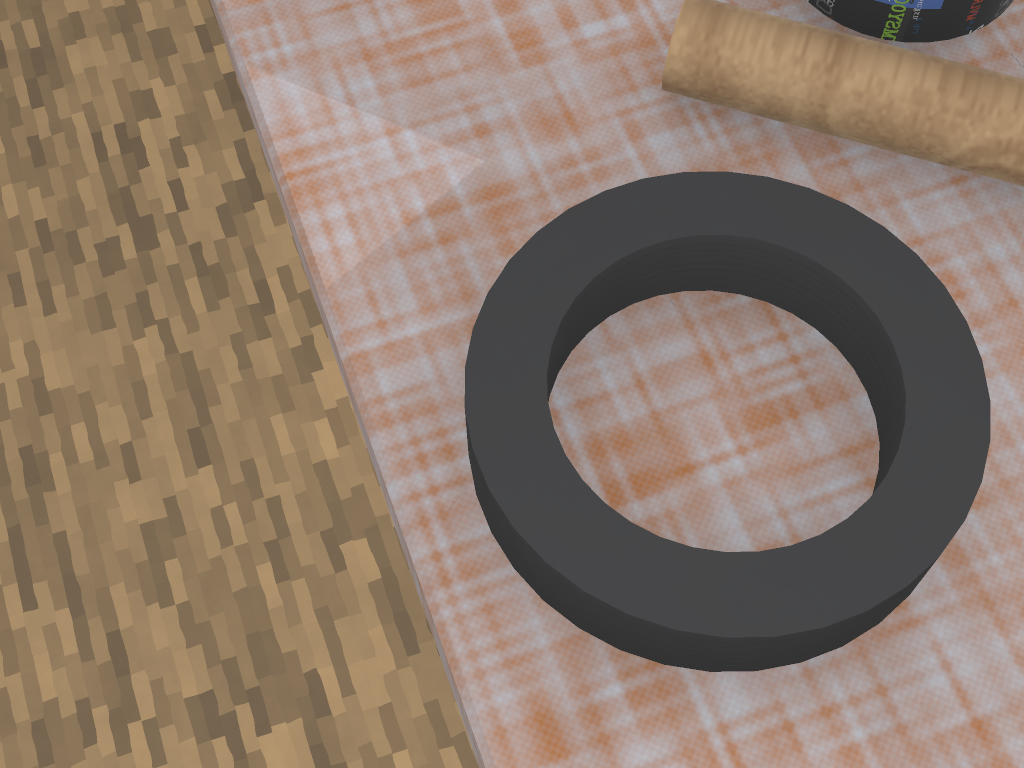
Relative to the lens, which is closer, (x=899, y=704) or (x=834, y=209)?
(x=899, y=704)

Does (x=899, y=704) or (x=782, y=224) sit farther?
(x=782, y=224)

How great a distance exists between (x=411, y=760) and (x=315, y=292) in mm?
677

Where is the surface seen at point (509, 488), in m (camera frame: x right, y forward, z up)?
(-0.001, 0.278, -0.021)

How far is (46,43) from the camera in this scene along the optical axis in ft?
4.14

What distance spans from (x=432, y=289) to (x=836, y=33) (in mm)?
118

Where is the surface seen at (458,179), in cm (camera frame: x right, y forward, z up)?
(-1.4, 34.4, 5.2)

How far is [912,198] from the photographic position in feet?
1.12

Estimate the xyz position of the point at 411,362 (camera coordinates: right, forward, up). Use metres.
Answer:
(-0.024, 0.320, 0.005)

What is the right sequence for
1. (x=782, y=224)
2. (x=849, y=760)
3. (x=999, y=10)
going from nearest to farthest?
(x=849, y=760) < (x=782, y=224) < (x=999, y=10)

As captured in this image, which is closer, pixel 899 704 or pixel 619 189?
pixel 899 704

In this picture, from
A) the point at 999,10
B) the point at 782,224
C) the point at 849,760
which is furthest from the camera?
the point at 999,10

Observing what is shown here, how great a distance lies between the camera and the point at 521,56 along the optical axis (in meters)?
0.36

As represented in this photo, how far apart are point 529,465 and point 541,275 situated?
0.152 ft

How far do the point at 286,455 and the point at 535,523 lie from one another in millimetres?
812

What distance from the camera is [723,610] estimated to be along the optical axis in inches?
10.48

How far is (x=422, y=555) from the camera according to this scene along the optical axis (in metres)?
0.30

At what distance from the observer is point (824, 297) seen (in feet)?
1.02

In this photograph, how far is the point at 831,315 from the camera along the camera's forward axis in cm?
31.4

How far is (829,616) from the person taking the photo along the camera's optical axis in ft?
0.87

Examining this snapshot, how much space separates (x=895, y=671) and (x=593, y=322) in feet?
0.34

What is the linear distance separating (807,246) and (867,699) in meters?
0.10

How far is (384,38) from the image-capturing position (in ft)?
1.20
